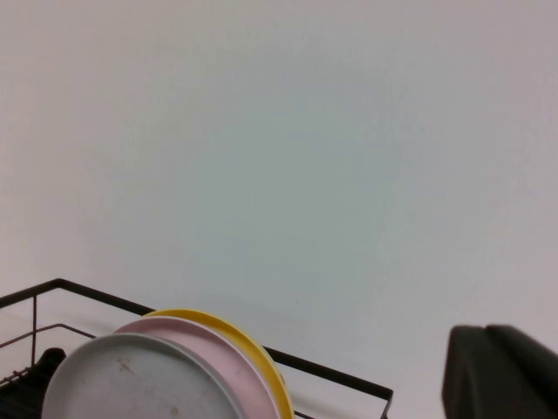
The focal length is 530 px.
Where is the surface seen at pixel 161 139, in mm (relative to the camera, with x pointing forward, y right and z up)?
(605, -132, 93)

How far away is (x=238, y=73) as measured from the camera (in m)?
0.554

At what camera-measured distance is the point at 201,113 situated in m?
0.580

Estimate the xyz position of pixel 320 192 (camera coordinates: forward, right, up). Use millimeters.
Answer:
(554, 45, 30)

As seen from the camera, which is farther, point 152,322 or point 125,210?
point 125,210

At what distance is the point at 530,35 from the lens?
45.7 centimetres

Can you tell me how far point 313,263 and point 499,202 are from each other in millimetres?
195

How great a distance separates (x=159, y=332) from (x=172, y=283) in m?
0.258

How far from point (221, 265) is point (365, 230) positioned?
7.02 inches

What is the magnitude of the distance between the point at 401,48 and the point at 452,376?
1.427 feet

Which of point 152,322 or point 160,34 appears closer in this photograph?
point 152,322

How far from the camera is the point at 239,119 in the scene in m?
0.566

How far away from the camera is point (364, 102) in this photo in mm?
517

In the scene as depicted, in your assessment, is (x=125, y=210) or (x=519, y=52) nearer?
(x=519, y=52)

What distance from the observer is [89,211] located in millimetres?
670

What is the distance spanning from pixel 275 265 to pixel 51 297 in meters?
0.333

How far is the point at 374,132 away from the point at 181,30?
232mm

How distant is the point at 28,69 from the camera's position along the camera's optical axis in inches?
25.33

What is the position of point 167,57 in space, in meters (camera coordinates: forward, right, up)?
(0.577, -0.119, 0.178)

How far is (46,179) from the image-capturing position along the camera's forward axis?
0.680 meters

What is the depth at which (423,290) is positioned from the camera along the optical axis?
539mm
